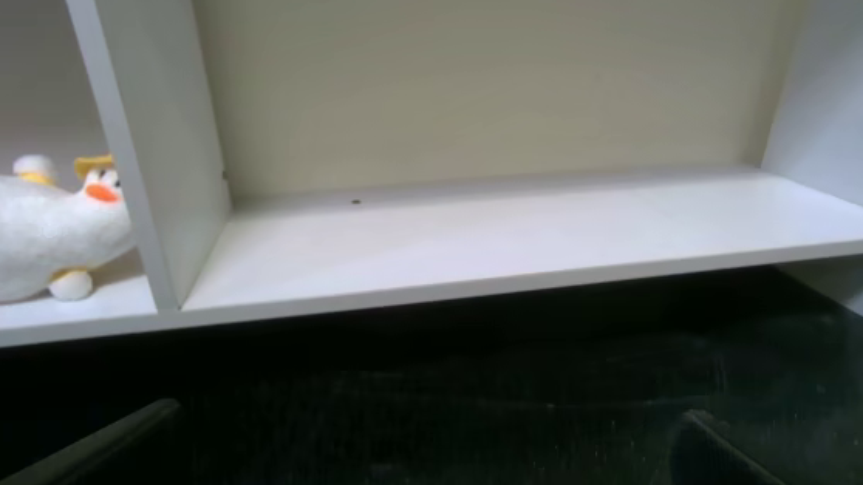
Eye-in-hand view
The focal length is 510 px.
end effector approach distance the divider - 7.5 inches
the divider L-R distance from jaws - Left by 6.2 inches
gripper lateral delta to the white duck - Left by 9.2 inches
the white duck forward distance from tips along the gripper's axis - 7.0 inches
